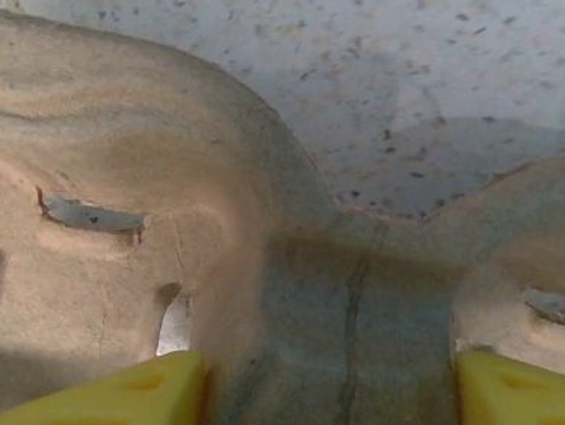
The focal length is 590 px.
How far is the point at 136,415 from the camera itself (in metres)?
0.073

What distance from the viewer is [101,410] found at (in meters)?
0.075

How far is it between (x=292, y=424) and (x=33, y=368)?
0.200 ft

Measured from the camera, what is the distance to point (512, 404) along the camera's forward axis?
7.2 cm

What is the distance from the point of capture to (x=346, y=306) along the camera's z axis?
0.272 ft

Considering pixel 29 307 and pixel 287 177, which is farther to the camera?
pixel 29 307

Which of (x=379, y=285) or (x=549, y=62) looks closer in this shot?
(x=379, y=285)

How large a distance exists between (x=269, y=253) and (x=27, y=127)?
38mm

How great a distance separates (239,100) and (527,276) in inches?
2.20

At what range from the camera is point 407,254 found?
0.267 feet

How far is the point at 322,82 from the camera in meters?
0.134

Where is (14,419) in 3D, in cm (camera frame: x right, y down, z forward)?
(-3.1, 2.4, 7.3)

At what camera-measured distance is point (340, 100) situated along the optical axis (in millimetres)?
135

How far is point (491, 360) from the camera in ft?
0.279

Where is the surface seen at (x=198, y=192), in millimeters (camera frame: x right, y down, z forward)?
(-13, -3, 96)

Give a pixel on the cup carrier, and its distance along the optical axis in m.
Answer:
(62, 141), 0.084 m

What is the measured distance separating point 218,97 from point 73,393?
43 millimetres
